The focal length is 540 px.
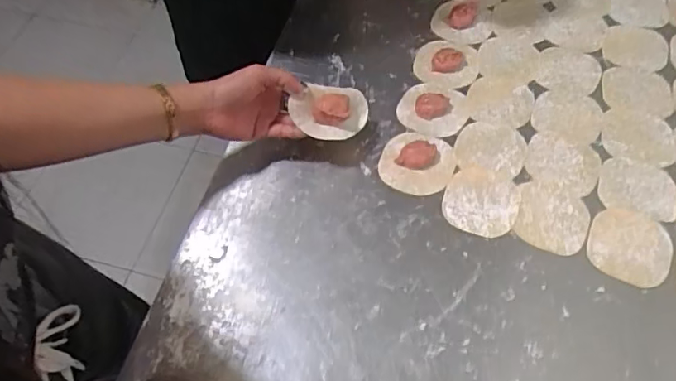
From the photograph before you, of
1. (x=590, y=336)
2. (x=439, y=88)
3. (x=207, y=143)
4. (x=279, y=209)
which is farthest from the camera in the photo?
(x=207, y=143)

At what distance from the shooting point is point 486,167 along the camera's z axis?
1.954 feet

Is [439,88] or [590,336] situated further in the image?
[439,88]

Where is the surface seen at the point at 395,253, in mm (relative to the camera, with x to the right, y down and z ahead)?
(58, 64, 547)

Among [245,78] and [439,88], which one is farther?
[439,88]

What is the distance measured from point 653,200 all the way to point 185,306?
494mm

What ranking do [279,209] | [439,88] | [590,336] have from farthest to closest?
[439,88]
[279,209]
[590,336]

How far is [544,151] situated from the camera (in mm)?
607

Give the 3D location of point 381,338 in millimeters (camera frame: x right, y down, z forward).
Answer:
(41, 137, 507)

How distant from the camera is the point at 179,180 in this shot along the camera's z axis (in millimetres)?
1458

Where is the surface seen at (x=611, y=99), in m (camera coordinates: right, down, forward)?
(0.325, -0.108, 0.641)

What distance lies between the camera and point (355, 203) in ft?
1.875

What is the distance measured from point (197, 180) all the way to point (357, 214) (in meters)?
0.968

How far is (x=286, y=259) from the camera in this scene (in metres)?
0.544

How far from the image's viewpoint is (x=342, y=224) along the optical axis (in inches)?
21.98

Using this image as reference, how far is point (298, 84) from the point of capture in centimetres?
55.0

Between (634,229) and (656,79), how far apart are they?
22.0 centimetres

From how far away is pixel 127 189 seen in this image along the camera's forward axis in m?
1.501

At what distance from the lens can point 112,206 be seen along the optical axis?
149.4 cm

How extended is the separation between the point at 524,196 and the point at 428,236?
11.5cm

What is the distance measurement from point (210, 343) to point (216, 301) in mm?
40

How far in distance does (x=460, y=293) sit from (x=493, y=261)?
50mm

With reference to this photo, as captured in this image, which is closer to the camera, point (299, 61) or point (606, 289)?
point (606, 289)
